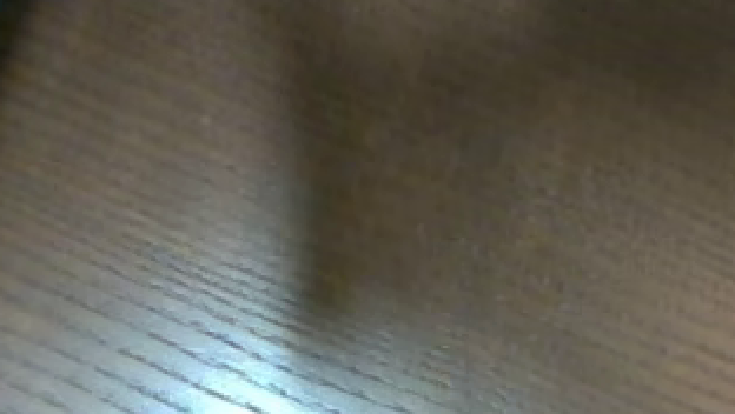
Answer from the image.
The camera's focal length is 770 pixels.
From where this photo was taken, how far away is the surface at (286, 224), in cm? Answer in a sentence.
Measured from the camera, the surface at (286, 224) is 17.8 centimetres away.
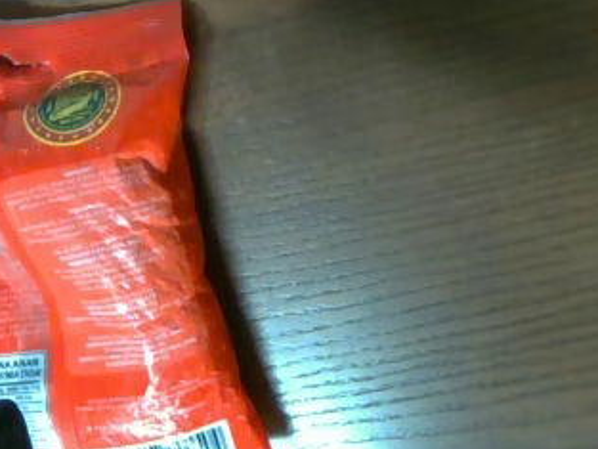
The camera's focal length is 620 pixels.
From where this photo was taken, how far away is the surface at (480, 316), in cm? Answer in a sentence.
Measured from the camera, the surface at (480, 316) is 20.8 centimetres away.
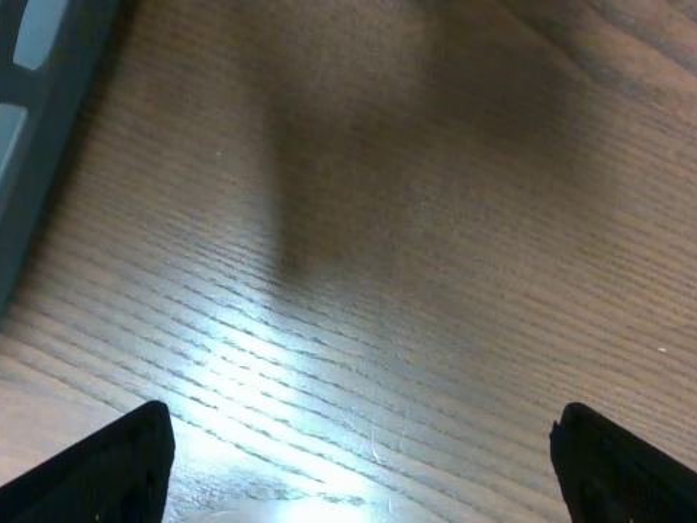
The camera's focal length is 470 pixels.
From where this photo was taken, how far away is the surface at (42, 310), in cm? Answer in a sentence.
Measured from the camera, the surface at (42, 310) is 17.7 centimetres away.
